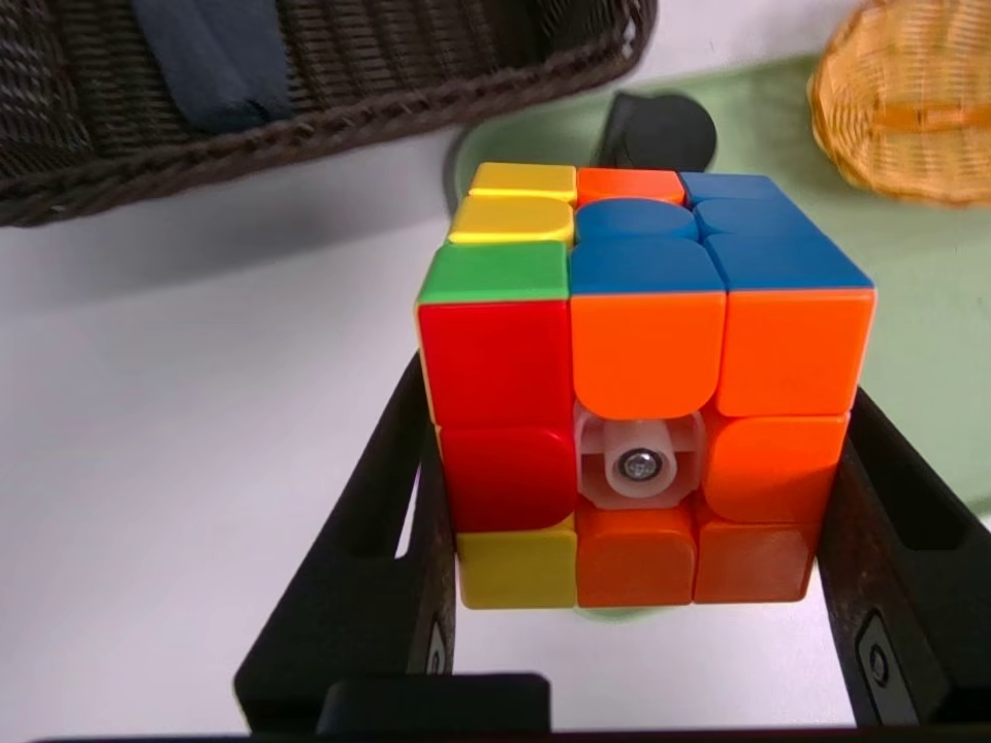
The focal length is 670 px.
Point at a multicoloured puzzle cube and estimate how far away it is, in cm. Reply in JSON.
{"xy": [648, 308], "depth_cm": 8.8}
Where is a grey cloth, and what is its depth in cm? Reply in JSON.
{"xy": [213, 37], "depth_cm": 28.2}
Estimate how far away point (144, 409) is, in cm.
33.8
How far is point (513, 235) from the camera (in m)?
0.103
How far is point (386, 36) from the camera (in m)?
0.341
